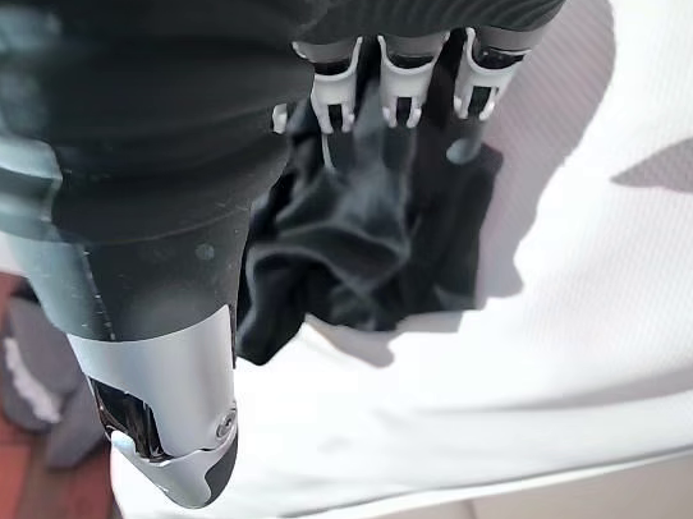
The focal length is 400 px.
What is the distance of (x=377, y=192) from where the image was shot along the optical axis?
237 millimetres

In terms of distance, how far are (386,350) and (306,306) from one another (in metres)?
0.078

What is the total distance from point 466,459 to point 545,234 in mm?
211

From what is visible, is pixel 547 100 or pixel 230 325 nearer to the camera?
pixel 230 325

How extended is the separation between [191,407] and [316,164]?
20.6 centimetres

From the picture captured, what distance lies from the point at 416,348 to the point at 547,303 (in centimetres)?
9.5

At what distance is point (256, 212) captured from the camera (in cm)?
28.9

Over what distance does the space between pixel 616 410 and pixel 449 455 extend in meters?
0.135

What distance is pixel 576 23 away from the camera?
22.1cm

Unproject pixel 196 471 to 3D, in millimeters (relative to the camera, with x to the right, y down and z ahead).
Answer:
(-32, 45, 85)

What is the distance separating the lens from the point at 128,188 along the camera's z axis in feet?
0.172

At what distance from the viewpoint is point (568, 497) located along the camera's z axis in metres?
0.338

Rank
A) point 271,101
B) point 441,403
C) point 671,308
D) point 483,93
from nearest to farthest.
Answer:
point 271,101 < point 483,93 < point 671,308 < point 441,403

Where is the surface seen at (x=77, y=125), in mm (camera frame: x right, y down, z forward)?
(-30, -15, 45)

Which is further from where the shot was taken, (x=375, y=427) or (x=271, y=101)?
(x=375, y=427)

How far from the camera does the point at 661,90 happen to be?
197 millimetres

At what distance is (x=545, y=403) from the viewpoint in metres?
0.277

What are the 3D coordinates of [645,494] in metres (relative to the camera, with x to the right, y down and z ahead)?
(0.227, 0.179, 0.305)

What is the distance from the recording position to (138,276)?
0.060 meters

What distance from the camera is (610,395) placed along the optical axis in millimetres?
259

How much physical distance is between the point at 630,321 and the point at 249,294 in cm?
22.5

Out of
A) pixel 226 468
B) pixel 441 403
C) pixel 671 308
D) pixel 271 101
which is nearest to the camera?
pixel 271 101

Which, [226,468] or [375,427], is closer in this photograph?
[226,468]
